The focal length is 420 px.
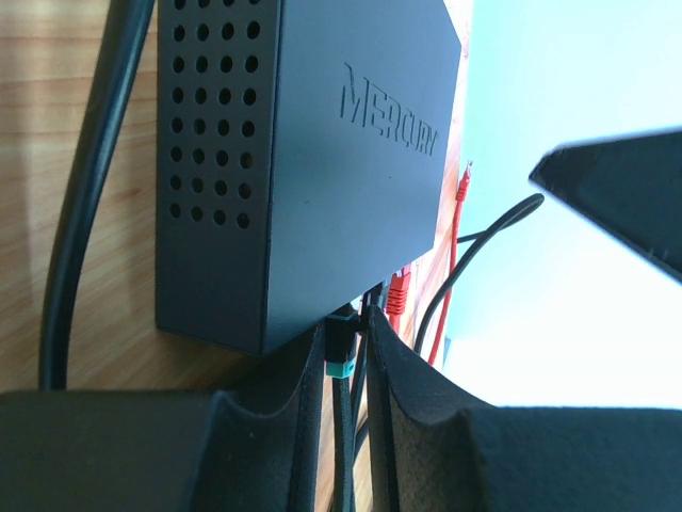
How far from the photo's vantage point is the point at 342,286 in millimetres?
103

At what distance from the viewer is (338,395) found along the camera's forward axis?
14.6 centimetres

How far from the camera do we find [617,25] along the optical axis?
0.367 meters

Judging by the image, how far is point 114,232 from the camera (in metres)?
0.069

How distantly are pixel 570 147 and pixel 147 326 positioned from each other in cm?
11.7

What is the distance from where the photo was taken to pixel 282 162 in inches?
2.66

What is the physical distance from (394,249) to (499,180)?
0.386m

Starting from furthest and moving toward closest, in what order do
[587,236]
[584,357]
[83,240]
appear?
[584,357] → [587,236] → [83,240]

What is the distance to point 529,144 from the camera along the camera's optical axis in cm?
44.8

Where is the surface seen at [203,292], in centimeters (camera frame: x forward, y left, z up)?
(7.4, 2.6, -0.6)

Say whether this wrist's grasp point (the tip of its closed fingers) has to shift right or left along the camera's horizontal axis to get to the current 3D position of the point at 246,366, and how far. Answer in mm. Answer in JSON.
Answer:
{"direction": "left", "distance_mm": 27}

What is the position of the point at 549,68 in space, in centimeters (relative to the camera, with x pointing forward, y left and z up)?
(40.3, -19.7, 18.6)

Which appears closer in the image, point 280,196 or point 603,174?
point 280,196

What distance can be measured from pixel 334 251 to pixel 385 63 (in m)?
0.049

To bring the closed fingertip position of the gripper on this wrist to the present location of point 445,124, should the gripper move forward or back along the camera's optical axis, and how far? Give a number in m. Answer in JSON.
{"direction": "forward", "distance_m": 0.030}

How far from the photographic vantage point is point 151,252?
7.8 cm

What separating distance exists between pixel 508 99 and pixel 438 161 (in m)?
0.308

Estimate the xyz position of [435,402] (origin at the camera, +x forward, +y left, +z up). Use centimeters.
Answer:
(7.0, -1.5, -2.4)

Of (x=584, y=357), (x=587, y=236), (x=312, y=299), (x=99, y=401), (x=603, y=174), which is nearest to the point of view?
(x=99, y=401)

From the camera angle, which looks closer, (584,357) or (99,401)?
(99,401)

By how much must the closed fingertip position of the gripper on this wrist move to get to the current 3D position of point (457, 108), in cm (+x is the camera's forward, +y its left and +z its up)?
(21.7, -9.8, 15.4)

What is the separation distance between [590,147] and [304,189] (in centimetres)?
8.7

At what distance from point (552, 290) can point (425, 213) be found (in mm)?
442

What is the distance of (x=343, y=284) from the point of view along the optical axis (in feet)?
0.338

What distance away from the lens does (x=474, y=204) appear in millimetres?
509

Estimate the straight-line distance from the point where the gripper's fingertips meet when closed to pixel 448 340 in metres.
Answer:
0.543

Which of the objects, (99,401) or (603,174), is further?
(603,174)
